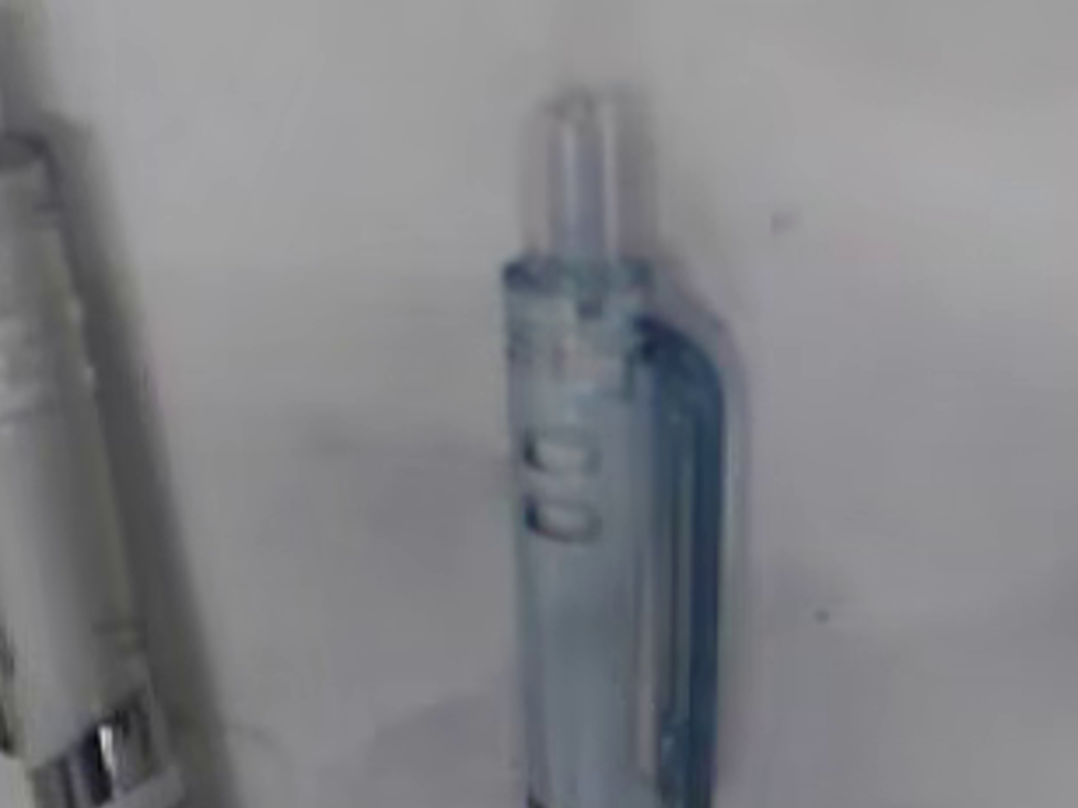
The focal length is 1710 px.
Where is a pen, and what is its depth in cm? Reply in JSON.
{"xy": [617, 393], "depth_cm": 12.2}
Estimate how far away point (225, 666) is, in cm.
14.2
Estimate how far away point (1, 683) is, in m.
0.135
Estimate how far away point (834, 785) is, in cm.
14.1
